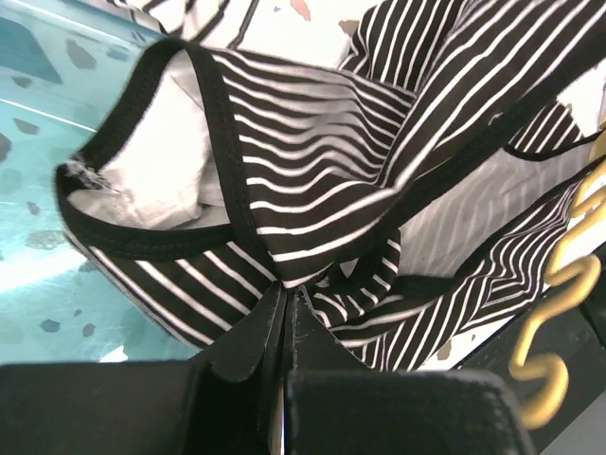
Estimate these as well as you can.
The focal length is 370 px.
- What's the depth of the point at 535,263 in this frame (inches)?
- I'd say 12.5 in.
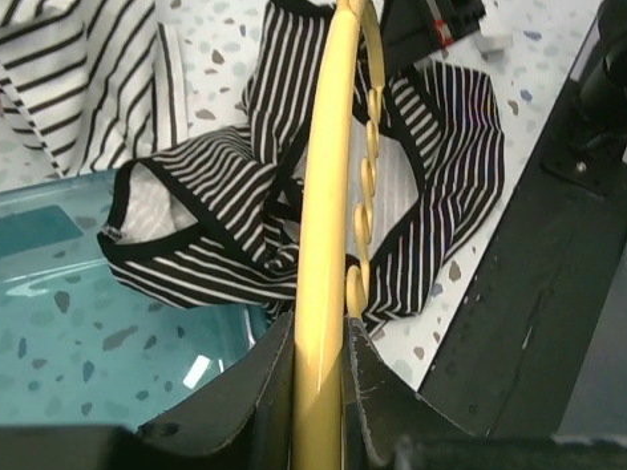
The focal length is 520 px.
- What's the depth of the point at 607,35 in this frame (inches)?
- I'd say 16.7 in.
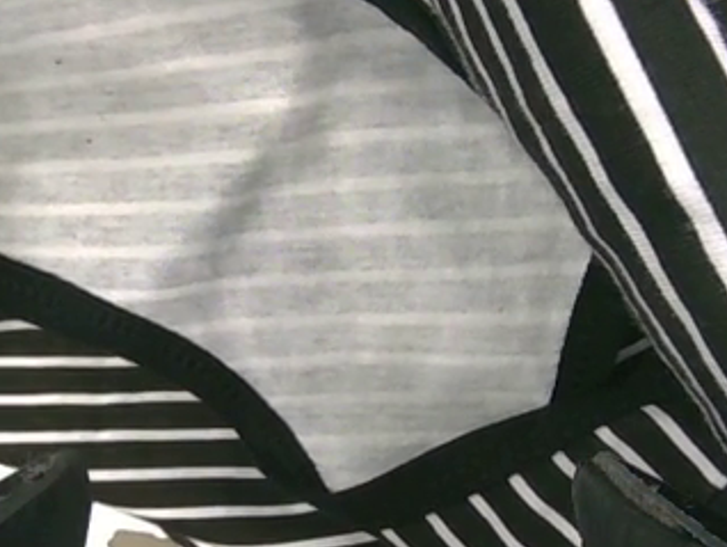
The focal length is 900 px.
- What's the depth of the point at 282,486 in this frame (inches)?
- I'd say 8.2 in.
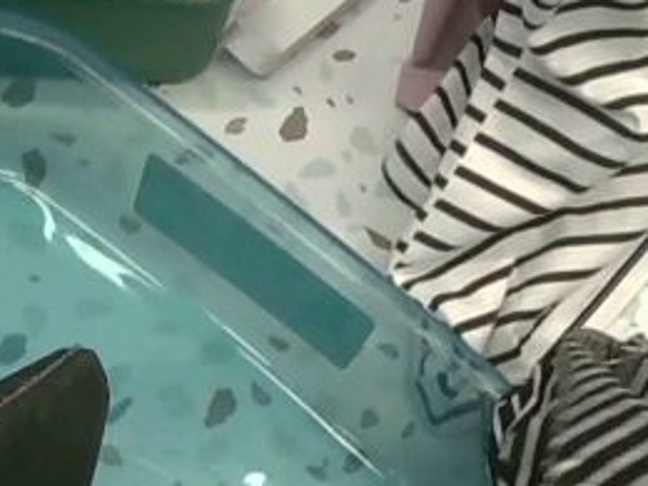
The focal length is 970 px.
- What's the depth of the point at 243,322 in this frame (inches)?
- I'd say 18.6 in.
